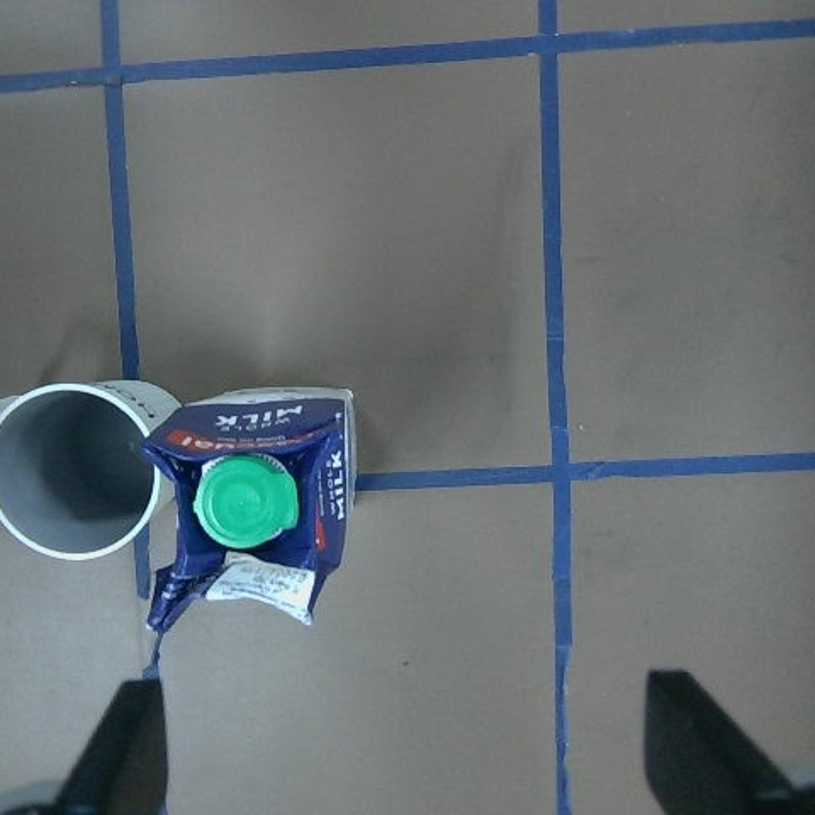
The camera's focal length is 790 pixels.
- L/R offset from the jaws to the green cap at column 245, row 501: 44 mm left
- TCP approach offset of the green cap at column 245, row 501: 103 mm
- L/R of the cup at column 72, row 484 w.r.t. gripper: Left
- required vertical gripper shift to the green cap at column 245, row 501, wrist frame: 15 mm up
